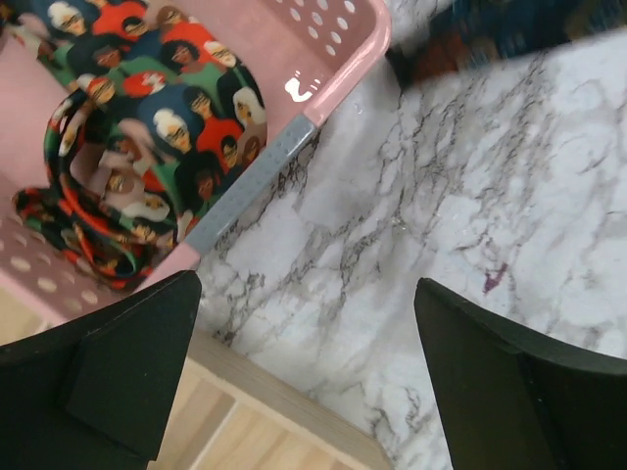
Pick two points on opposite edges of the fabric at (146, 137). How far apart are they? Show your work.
Physical size ~ 11.0 cm
Endpoints: (44, 145), (266, 129)
Size in the image = sqrt((266 - 44)**2 + (145 - 129)**2) = 223 px
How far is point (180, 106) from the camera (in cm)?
16.6
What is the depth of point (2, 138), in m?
0.232
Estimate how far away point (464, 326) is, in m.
0.096
